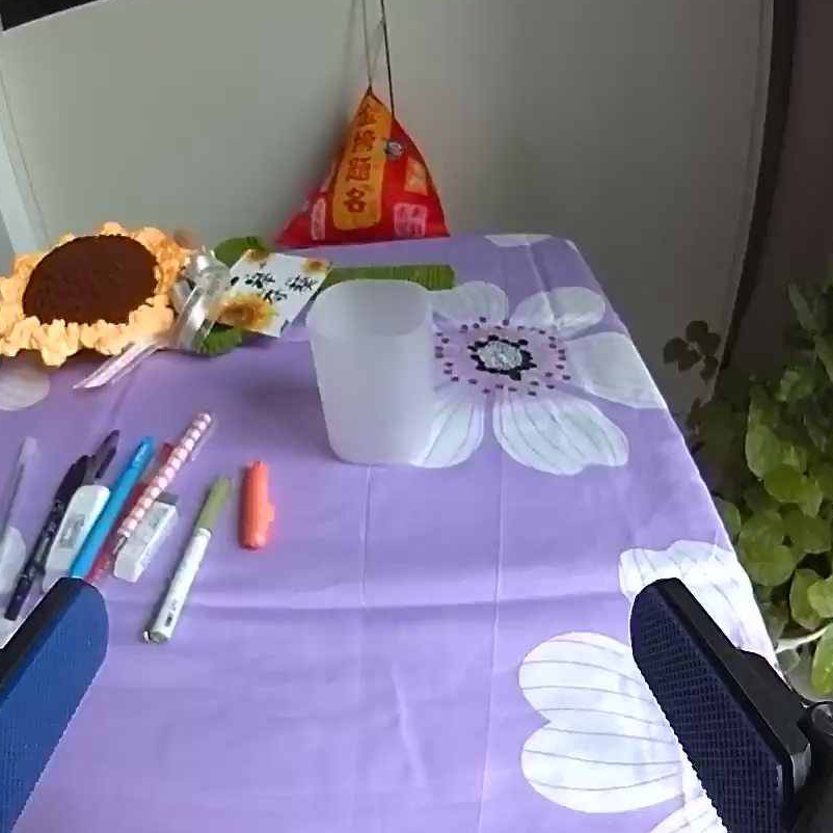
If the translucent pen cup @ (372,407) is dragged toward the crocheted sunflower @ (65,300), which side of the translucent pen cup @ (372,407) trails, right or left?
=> right
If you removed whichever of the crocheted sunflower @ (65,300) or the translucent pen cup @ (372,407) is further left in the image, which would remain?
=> the translucent pen cup
